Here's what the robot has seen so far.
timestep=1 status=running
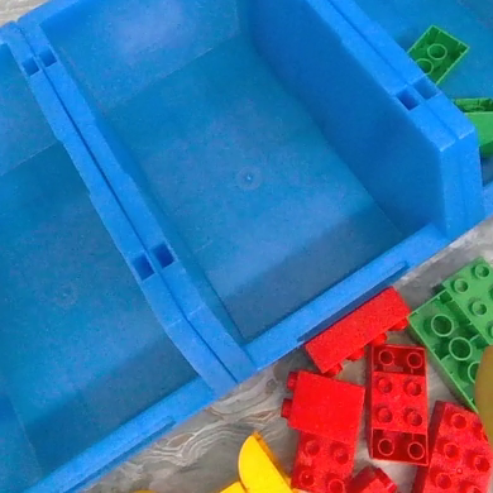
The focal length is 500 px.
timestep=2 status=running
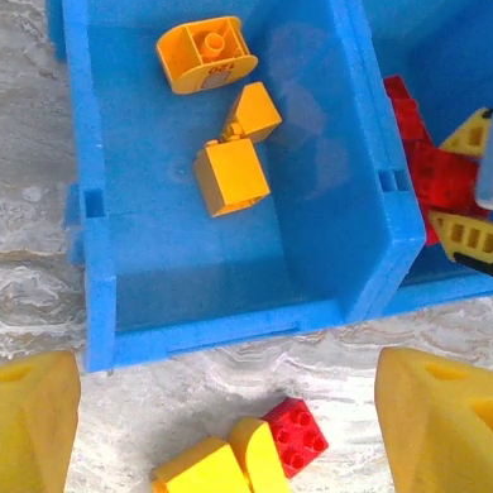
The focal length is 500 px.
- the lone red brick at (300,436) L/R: Right.
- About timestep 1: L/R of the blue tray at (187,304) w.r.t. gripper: Left.
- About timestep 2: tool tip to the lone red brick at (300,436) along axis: 132 mm.
